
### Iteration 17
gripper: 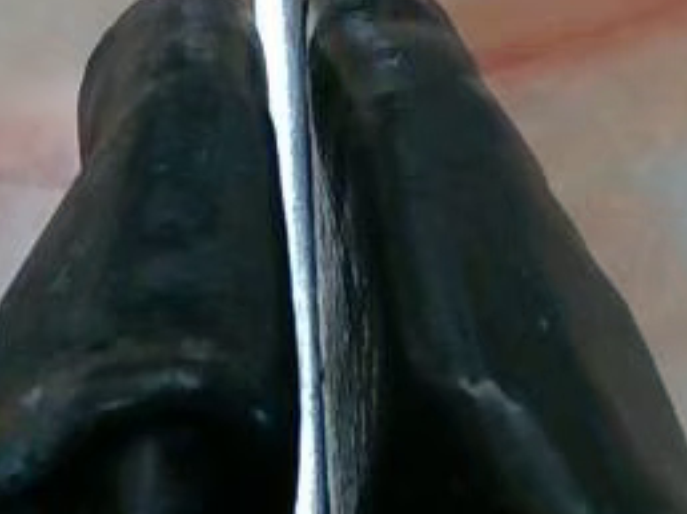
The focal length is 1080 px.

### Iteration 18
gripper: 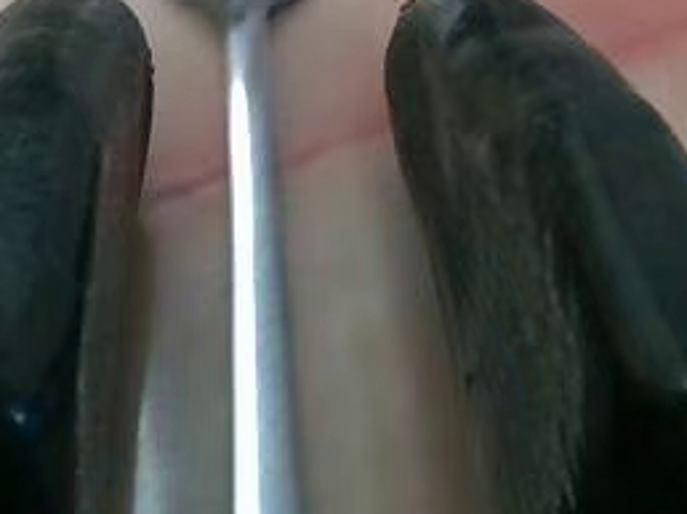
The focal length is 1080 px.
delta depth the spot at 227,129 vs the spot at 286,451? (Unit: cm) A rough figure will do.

2

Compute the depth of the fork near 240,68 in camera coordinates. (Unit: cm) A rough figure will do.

12

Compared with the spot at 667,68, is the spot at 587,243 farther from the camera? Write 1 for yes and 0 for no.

0

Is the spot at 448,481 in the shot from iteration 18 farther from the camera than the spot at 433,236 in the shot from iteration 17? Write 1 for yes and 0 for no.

1

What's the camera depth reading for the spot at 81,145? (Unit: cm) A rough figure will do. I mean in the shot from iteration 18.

8

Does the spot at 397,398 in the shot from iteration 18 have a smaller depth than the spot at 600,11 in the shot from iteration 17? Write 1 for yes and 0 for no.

1

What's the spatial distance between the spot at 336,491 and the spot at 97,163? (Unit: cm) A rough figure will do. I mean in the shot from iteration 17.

3

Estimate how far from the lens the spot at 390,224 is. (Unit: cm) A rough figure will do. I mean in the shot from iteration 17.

7

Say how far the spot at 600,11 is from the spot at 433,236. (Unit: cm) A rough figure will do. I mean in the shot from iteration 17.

7

